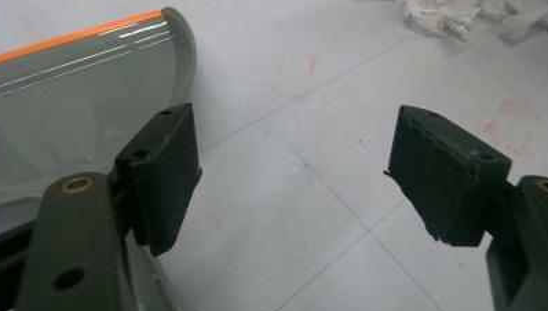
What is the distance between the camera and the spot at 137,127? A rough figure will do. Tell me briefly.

Maybe 0.19 meters.

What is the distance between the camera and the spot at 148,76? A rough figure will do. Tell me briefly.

Maybe 0.21 meters.

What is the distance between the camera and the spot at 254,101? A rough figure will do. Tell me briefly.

Maybe 0.20 meters.

